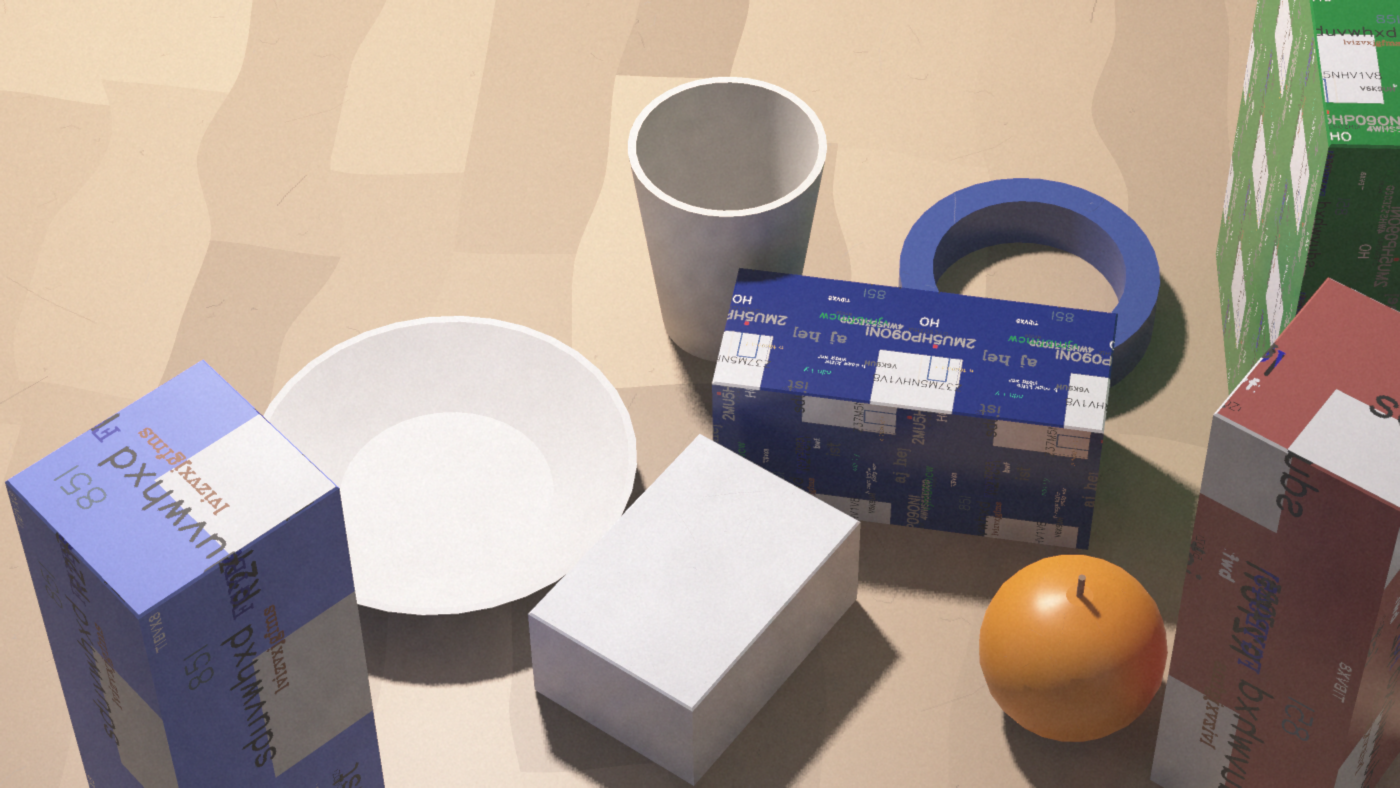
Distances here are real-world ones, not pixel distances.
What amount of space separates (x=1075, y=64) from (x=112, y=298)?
419mm

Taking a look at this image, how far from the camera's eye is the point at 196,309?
126.1 centimetres

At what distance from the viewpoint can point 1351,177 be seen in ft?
3.319

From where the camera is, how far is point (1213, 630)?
40.50 inches

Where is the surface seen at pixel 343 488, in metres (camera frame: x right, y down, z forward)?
(-0.135, 0.036, 1.194)

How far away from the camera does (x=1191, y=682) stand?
1.055 m

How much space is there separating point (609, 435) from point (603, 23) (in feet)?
0.830

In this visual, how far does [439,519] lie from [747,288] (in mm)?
145

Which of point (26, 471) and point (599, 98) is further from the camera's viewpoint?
point (599, 98)

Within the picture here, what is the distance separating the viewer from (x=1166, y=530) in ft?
3.878

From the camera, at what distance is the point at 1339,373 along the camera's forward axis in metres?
0.969

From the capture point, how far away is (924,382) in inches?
44.89

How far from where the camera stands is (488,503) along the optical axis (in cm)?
118.9

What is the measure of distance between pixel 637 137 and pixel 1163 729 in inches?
11.83

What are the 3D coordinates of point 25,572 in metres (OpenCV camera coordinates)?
(-0.252, 0.067, 1.174)

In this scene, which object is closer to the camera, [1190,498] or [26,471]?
[26,471]

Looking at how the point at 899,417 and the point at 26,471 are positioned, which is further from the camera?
the point at 899,417
